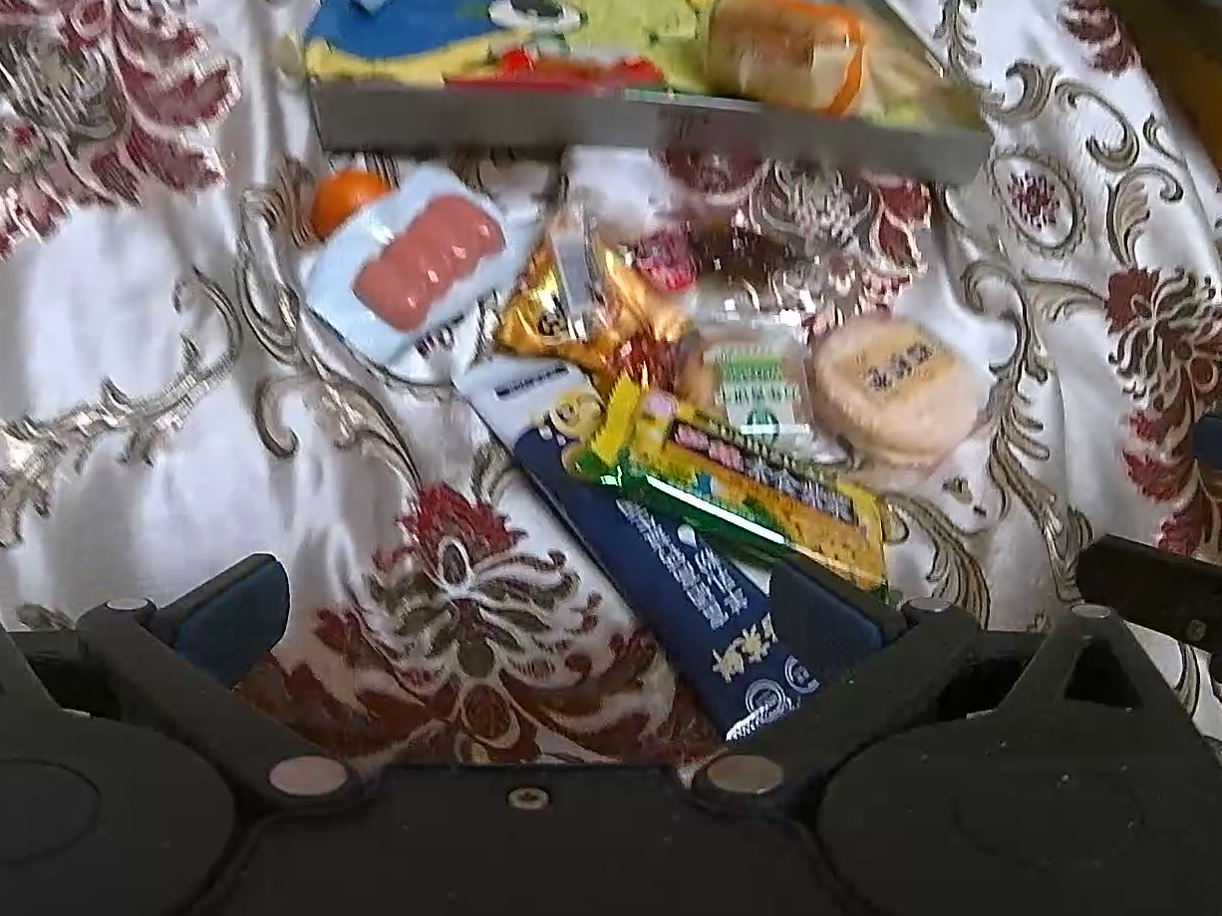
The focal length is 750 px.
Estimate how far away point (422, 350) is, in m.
0.268
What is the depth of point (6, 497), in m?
0.190
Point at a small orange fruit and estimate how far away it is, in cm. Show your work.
Position in the image: (346, 191)
Edges: (310, 219), (373, 173)
Apparent size = √((373 - 310)² + (219 - 173)²) = 78 px
True size ≈ 3.2 cm
Distance from the camera = focal length × true size / apparent size = 750 × 3.2 / 78 = 30.8 cm
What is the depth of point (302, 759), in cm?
6.1
